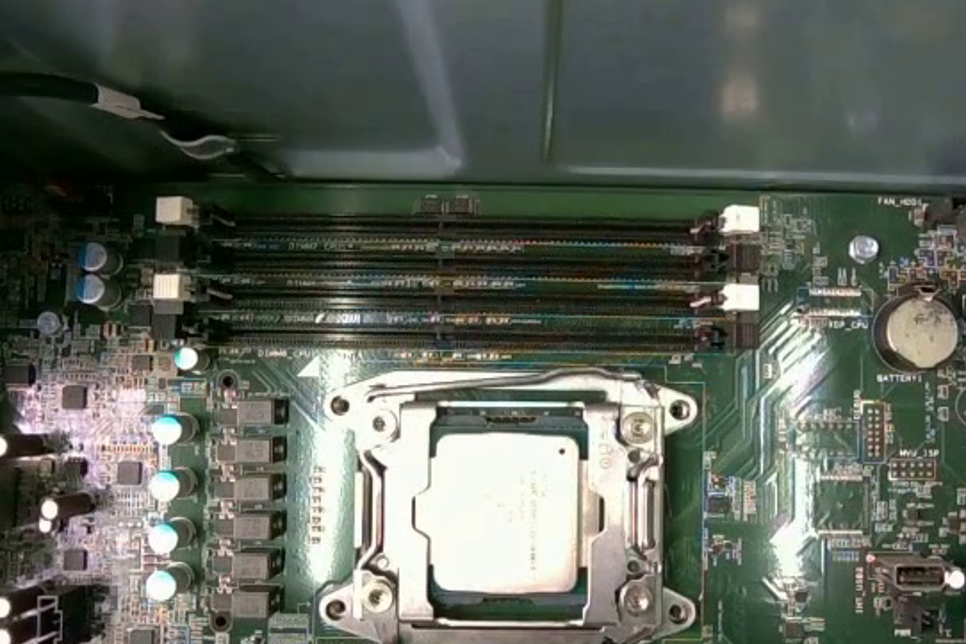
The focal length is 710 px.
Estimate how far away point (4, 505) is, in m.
0.190
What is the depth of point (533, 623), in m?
0.187
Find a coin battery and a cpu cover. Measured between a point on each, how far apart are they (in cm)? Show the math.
Coin battery: at (915, 327), depth ≈ 19.2 cm
Cpu cover: at (644, 473), depth ≈ 19.0 cm
Difference across the image ≈ 8.5 cm
Depth difference = 19.2 - 19.0 = 0.2 cm
Distance = √(difference across the image² + depth difference²) = √(8.5² + 0.2²) = 8.5 cm
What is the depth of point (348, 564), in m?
0.194
